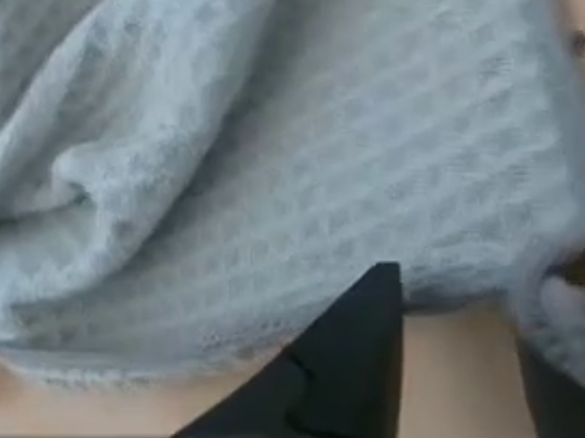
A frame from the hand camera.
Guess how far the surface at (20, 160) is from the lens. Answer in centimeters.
16.9 cm
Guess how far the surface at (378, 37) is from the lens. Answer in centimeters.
12.8 cm
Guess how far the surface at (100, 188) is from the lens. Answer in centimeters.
15.2 cm
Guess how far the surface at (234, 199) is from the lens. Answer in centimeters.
14.5 cm
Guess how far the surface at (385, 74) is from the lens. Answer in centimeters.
12.6 cm
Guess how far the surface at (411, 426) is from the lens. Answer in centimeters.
12.1 cm
